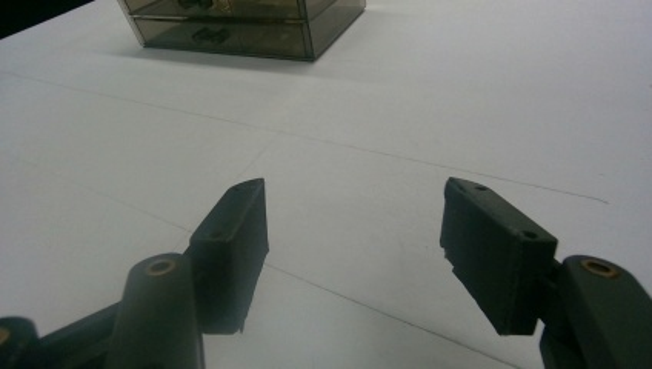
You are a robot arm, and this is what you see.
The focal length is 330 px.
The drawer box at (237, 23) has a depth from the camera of 31 centimeters.
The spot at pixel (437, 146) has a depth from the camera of 20 centimeters.
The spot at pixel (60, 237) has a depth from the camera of 19 centimeters.
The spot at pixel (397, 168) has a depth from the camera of 19 centimeters.
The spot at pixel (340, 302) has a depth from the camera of 14 centimeters.
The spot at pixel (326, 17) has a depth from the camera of 30 centimeters.
